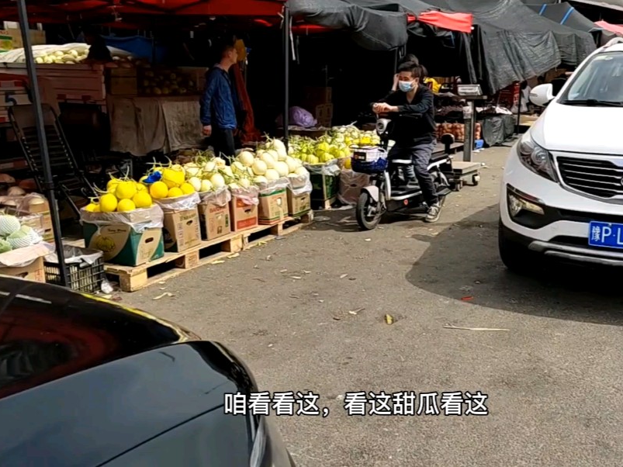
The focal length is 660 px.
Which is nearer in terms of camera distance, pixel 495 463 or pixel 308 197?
pixel 495 463

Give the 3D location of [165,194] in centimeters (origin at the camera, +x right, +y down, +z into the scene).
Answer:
(-125, -33, 567)

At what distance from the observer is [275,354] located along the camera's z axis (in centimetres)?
413

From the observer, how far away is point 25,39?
421 cm

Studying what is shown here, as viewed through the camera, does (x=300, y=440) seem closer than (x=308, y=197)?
Yes

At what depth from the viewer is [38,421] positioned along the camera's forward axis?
59.5 inches

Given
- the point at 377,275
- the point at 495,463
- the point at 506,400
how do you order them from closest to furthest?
the point at 495,463
the point at 506,400
the point at 377,275

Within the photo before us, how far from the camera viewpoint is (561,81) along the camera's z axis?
1813 cm

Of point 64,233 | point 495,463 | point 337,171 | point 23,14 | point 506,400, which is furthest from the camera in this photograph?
point 337,171

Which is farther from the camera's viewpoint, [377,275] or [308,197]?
[308,197]

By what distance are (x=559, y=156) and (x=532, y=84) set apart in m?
16.3

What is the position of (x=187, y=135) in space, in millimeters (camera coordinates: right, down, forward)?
(-1807, -1428, 9656)

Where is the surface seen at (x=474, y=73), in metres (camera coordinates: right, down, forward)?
(2.80, -2.75, 11.37)

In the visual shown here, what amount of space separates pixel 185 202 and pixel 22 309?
3679mm

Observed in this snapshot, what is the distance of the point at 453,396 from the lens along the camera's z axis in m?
3.55

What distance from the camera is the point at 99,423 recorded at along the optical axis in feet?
5.16

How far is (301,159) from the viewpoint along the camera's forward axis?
317 inches

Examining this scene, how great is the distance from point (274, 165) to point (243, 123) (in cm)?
306

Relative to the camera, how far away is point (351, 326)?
455 centimetres

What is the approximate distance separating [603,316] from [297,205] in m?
3.51

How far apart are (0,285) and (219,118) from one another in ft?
17.8

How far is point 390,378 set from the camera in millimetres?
3770

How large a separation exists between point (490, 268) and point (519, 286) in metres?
0.49
